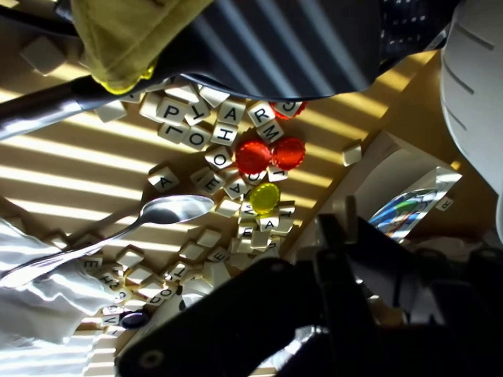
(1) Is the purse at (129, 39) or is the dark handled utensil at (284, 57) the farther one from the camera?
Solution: dark handled utensil
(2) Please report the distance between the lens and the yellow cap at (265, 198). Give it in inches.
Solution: 14.3
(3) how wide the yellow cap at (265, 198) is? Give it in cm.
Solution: 3.1
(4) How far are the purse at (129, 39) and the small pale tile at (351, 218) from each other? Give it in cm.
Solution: 11.2
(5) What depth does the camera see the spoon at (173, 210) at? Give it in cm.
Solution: 33.6
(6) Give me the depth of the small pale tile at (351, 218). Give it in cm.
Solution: 15.5
